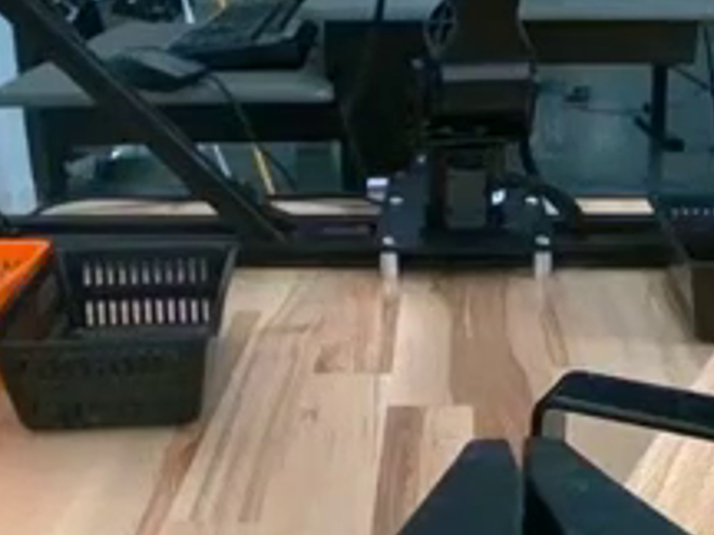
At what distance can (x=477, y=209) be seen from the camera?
76.7cm

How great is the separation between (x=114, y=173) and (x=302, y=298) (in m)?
0.30

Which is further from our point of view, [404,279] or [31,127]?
[31,127]

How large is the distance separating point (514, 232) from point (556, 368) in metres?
0.18

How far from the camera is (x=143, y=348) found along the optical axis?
521 millimetres

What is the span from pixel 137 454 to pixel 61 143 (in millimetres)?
479

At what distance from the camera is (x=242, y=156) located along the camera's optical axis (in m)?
1.18

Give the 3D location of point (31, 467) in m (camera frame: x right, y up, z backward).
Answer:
(-0.151, -0.094, -0.506)

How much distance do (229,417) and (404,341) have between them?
132 mm

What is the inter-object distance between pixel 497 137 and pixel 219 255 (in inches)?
8.57

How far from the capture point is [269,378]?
0.59 meters

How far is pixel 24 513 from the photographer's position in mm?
468

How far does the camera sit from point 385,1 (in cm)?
115.9

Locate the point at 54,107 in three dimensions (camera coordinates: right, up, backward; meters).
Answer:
(-0.242, 0.129, -0.881)

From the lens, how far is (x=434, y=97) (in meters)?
0.72

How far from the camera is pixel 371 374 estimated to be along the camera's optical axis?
0.60m

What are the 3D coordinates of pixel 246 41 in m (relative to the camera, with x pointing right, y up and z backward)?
(-0.125, 0.261, -1.251)

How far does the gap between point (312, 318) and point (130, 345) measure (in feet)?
0.57

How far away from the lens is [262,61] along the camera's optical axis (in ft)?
4.06
